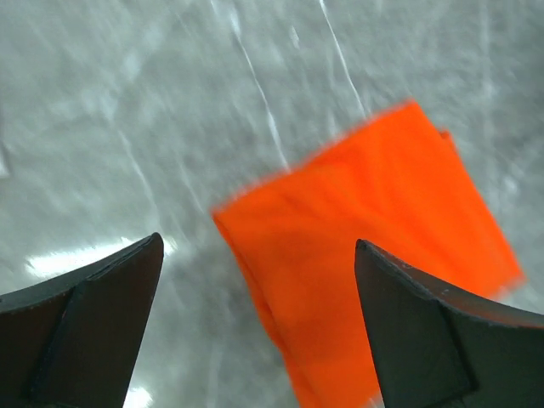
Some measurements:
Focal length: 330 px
<question>Distance of the spot at pixel (462, 198) relative to the spot at pixel (511, 241)? Report lengths in millimetres.</question>
<answer>93 mm</answer>
<question>As seen in the photo, which lies farther from the camera: the spot at pixel (393, 25) or the spot at pixel (325, 260)?</question>
<answer>The spot at pixel (393, 25)</answer>
<question>Which one is more distant from the lens: the spot at pixel (462, 198) or the spot at pixel (297, 231)?</question>
<answer>The spot at pixel (462, 198)</answer>
<question>Do you think the spot at pixel (116, 65) or the spot at pixel (511, 241) is closer to the camera?</question>
<answer>The spot at pixel (116, 65)</answer>
